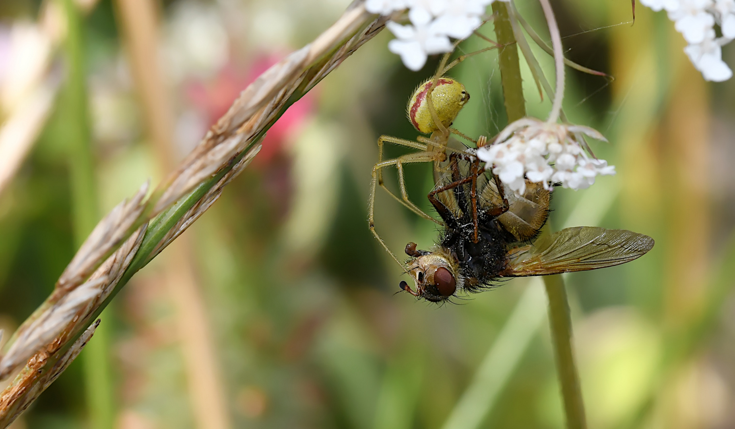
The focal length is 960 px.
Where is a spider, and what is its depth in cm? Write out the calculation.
Location: (433, 147)
Opposite edges: (376, 237), (486, 39)
Span in pixels = √((486 − 376)² + (237 − 39)²) = 227 px
Actual span ≈ 1.4 cm
Distance = focal length × actual span ÷ span in pixels = 960 × 1.4 ÷ 227 = 5.9 cm
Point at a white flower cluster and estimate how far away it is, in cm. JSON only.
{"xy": [543, 155], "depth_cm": 5.0}
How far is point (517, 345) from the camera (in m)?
0.08
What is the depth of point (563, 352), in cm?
5.5
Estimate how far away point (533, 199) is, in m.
0.06
